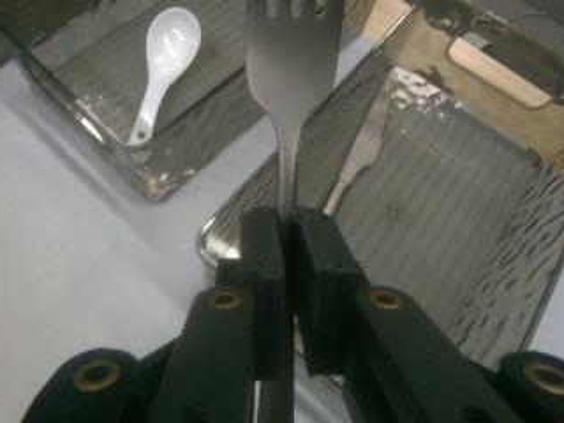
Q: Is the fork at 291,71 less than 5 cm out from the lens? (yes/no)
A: no
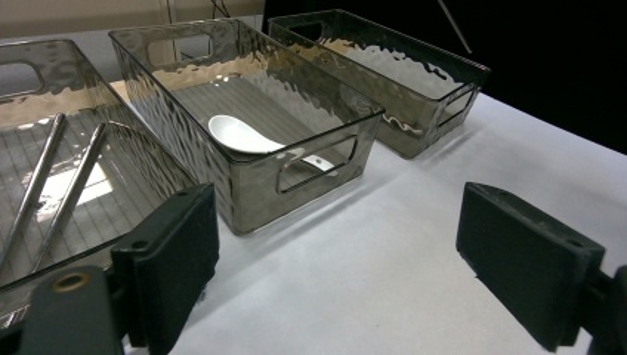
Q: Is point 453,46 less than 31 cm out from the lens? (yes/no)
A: no
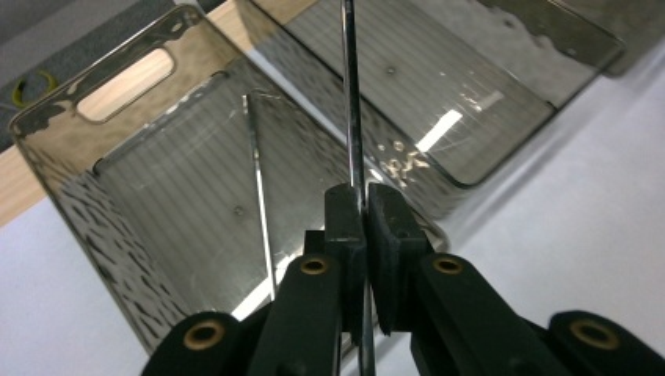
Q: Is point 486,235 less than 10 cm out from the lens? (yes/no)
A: no
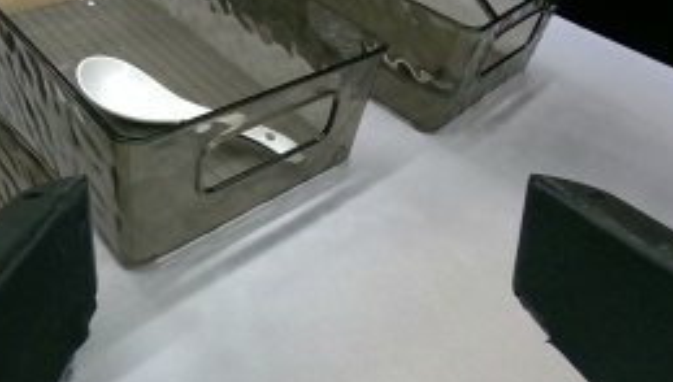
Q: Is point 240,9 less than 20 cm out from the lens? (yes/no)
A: no
